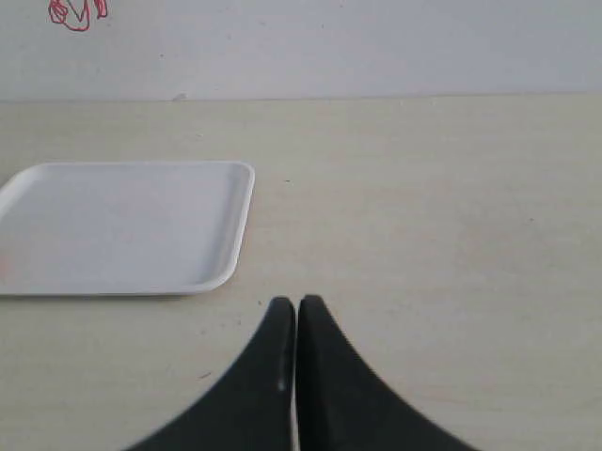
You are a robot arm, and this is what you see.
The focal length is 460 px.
Where does the tray @ (123, 225) sit, left or right, with respect to the gripper? left
remaining gripper advance to the tray @ (123, 225)? 0.304m
